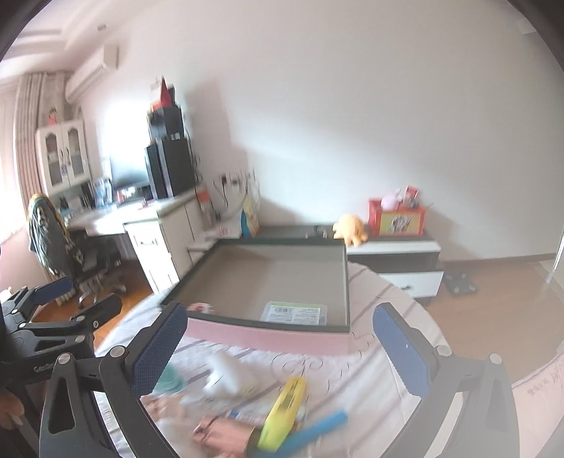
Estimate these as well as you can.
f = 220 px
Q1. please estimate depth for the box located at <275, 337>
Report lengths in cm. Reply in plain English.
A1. 25 centimeters or so.

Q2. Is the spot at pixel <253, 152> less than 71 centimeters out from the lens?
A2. no

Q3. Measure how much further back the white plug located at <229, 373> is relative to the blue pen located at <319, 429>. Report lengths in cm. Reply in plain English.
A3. The gap is 5 centimeters.

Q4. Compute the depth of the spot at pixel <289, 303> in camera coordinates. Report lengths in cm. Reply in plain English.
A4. Maybe 31 centimeters.

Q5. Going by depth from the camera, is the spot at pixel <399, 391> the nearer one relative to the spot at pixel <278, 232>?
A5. yes

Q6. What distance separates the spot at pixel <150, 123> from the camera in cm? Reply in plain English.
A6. Approximately 106 centimeters.

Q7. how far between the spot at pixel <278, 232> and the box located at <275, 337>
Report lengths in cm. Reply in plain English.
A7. Just about 112 centimeters.

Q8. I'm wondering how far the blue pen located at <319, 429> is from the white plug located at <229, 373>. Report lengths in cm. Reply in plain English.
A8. Best guess: 11 centimeters.

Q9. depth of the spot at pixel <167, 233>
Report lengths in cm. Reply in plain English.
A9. It's roughly 108 centimeters from the lens.

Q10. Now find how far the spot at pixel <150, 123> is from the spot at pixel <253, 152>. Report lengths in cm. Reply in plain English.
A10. I'd say 69 centimeters.

